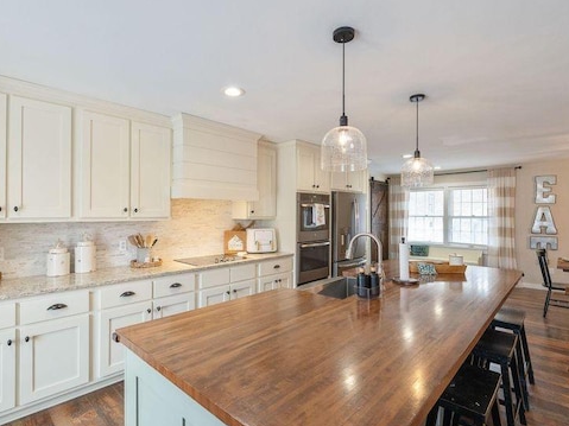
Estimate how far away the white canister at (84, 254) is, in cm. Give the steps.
Edge pixels: (85, 239), (85, 273)
True span ≈ 28.3 cm
Span in pixels = 273 − 239 = 34 px
Focal length ≈ 320 px
Distance = focal length × true span / span in pixels = 320 × 28.3 / 34 = 266.4 cm
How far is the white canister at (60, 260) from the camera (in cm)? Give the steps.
Edge pixels: (58, 244), (58, 276)
True span ≈ 25.3 cm
Span in pixels = 276 − 244 = 32 px
Distance = focal length × true span / span in pixels = 320 × 25.3 / 32 = 253.0 cm
